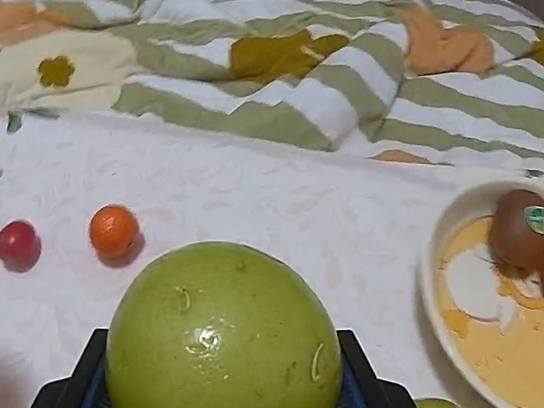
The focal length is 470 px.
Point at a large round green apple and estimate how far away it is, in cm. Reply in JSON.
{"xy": [221, 351], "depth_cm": 8.7}
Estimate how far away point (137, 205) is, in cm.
34.8
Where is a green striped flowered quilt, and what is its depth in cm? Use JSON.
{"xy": [229, 28], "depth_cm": 78.7}
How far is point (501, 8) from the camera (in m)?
0.934
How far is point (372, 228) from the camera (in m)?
0.329
